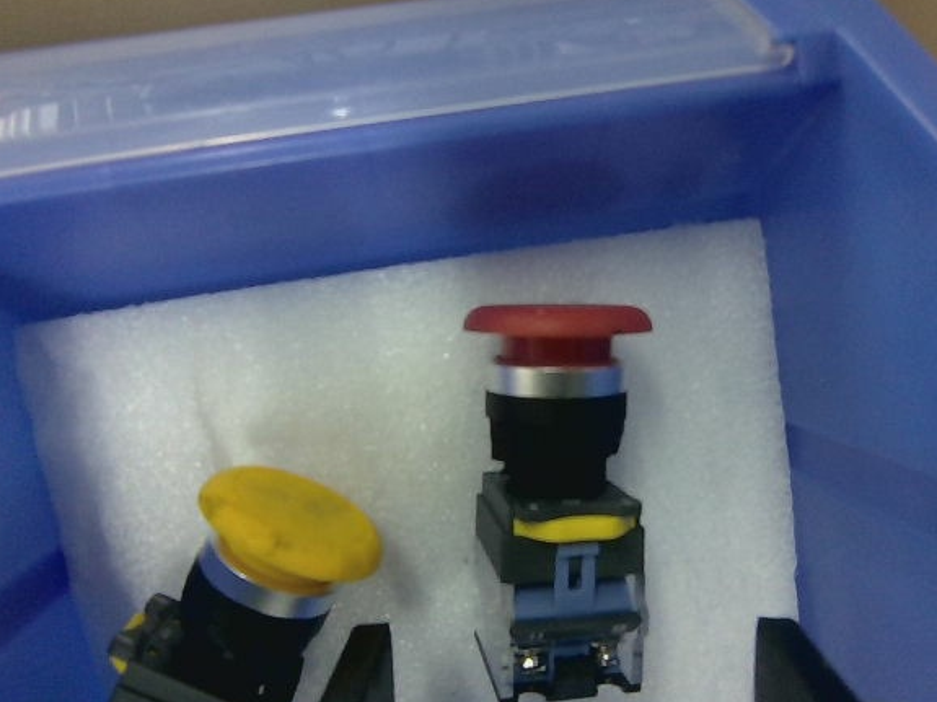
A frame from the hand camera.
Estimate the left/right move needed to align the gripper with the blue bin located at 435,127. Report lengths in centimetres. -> Left 2.6 cm.
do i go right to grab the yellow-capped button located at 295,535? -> No.
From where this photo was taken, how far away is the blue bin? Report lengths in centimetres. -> About 13.4 cm.
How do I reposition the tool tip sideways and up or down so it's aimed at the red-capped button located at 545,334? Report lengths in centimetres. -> Left 0.6 cm, up 6.8 cm.
